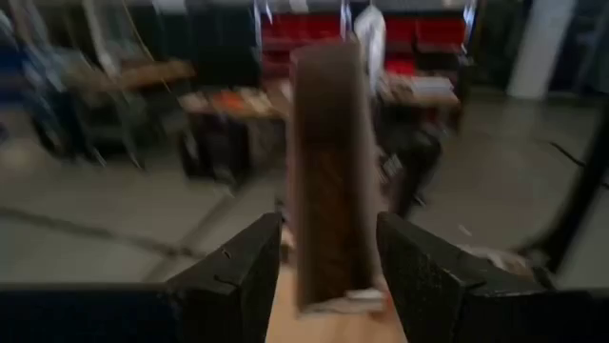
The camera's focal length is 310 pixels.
does the camera sit more than 7 feet from point column 145, row 106
Yes or no?
yes

does the camera sit more than 5 feet from point column 43, row 217
Yes or no?
yes

does the camera sit more than 6 feet from point column 185, row 216
Yes or no?
yes

does the camera sit more than 6 feet from point column 239, row 141
Yes or no?
yes

does the camera sit more than 5 feet from point column 77, row 240
Yes or no?
yes

does the camera sit more than 1.4 feet from point column 319, row 203
Yes or no?
no

From the camera, how far is point column 127, row 171? Answer in a sentence.
Seen from the camera, point column 127, row 171 lies at a depth of 11.7 feet.

Straight-line distance, point column 77, row 240 to point column 127, row 171? Reply in plain English.
Straight-line distance, point column 77, row 240 to point column 127, row 171: 4.3 feet.

